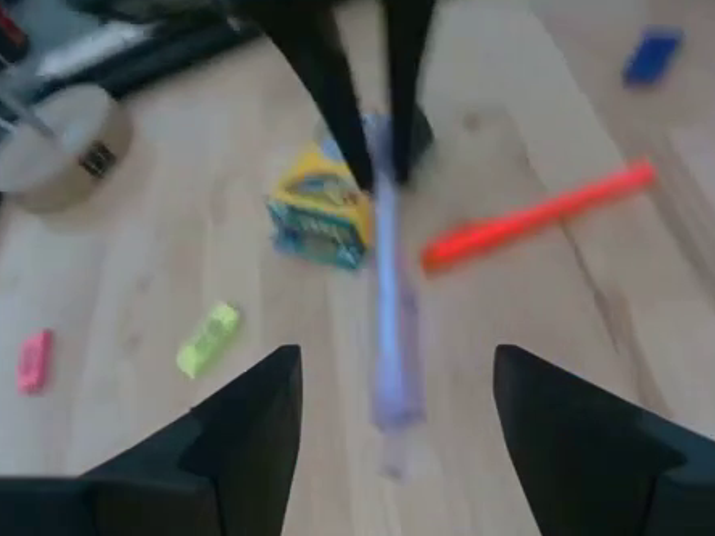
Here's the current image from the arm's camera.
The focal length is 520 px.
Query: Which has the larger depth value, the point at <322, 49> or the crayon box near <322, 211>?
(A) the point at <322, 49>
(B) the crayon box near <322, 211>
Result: B
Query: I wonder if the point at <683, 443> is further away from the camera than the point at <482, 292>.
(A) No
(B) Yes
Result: A
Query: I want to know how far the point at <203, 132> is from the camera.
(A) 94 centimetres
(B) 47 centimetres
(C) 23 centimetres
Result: B
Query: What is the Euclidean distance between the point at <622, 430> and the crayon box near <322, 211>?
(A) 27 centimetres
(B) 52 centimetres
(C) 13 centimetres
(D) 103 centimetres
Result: A
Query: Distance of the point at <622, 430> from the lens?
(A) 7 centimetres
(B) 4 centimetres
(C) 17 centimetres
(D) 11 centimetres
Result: A
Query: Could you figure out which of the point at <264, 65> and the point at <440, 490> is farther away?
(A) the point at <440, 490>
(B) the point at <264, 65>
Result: B
